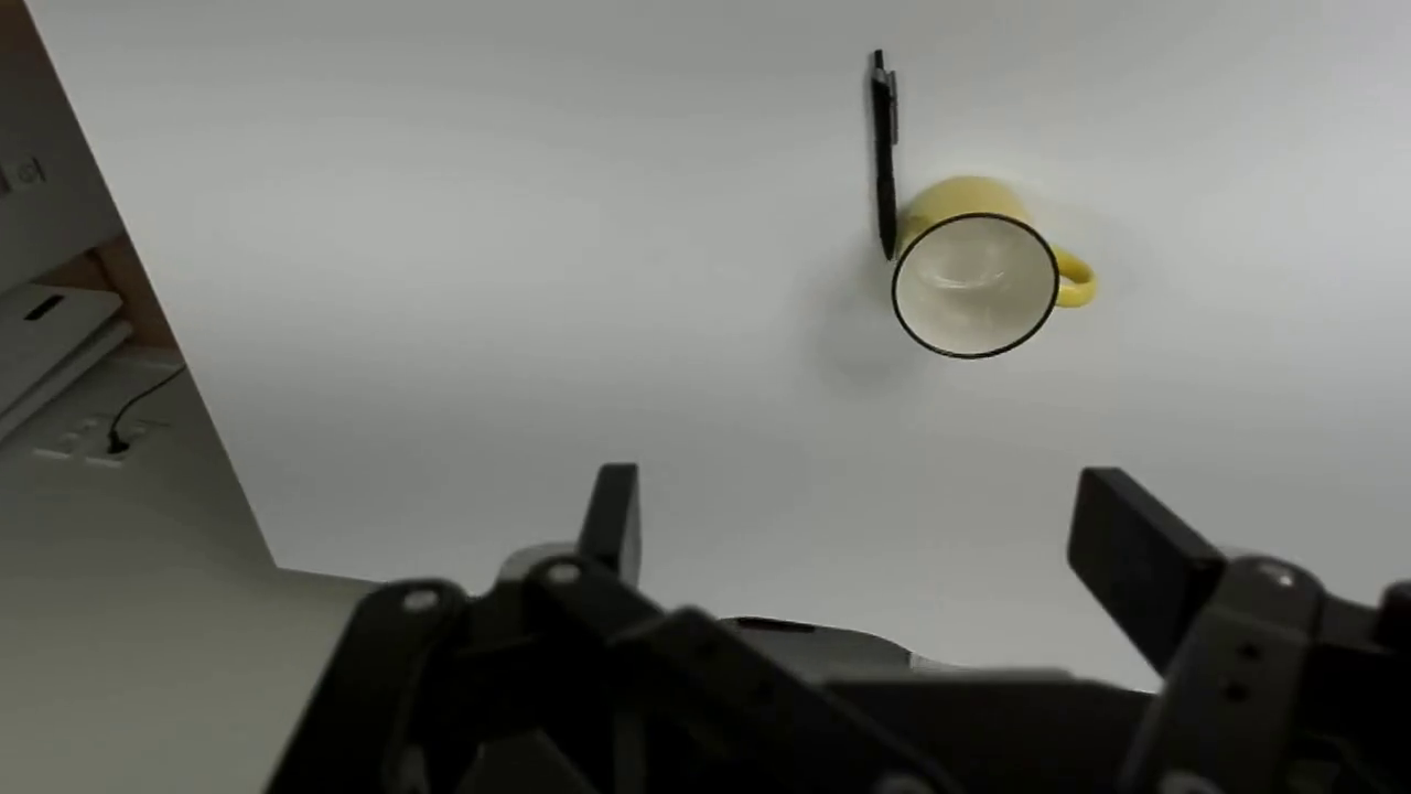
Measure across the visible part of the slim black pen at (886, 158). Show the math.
True size ≈ 13.8 cm
Edge pixels: (881, 51), (892, 258)
Size in pixels = √((892 − 881)² + (258 − 51)²) = 207 px
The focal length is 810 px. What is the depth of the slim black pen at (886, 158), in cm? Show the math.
Depth = focal length × true size ÷ size in pixels = 810 × 13.8 ÷ 207 = 54.0 cm
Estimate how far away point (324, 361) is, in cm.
73.1
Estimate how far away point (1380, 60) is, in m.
0.467
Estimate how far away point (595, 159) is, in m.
0.579
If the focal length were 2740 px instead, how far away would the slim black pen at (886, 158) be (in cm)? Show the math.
Depth = focal length × true size ÷ size in pixels = 2740 × 13.8 ÷ 207 = 182.7 cm
